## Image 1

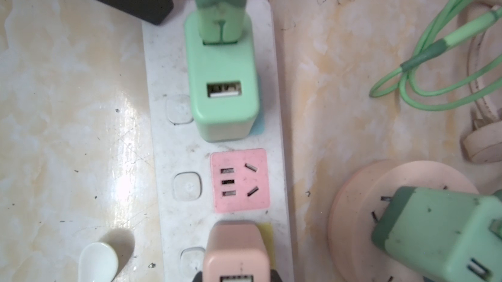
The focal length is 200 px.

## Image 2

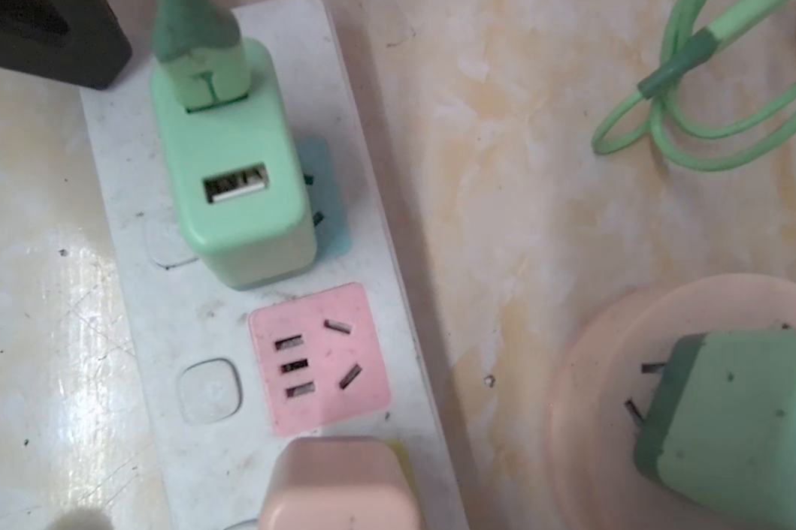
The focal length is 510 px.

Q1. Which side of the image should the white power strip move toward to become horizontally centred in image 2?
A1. right

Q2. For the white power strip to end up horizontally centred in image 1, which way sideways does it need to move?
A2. right

